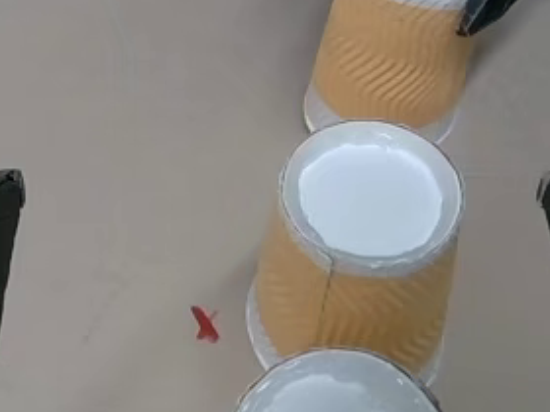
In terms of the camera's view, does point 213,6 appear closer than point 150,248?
No

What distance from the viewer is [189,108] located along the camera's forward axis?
341 millimetres

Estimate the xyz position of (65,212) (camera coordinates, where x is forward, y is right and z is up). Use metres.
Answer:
(0.308, -0.084, -0.003)

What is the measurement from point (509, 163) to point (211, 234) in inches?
5.00

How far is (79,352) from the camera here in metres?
0.275

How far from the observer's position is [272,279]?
0.785ft

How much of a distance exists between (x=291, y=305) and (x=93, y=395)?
8.3cm

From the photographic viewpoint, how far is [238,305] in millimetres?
287

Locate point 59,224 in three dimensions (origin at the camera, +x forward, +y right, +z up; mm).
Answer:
(305, -86, -7)

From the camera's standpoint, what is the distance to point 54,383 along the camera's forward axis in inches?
10.54

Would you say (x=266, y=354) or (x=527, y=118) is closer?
(x=266, y=354)

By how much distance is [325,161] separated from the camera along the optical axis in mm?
226

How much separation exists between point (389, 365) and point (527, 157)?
0.171 metres

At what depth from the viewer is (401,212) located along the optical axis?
0.216 m

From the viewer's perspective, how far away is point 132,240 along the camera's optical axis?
302mm

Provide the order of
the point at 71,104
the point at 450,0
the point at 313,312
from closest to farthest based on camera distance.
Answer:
the point at 313,312, the point at 450,0, the point at 71,104

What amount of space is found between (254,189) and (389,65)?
0.244 feet

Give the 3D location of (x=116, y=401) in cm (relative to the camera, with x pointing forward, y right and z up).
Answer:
(26.5, -5.4, -6.6)

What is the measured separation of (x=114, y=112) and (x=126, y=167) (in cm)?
3.2

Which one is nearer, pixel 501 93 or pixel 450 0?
pixel 450 0

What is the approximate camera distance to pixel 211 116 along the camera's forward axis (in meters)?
0.338

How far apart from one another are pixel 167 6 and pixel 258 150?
4.01 inches

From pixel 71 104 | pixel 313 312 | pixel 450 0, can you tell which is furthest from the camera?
pixel 71 104
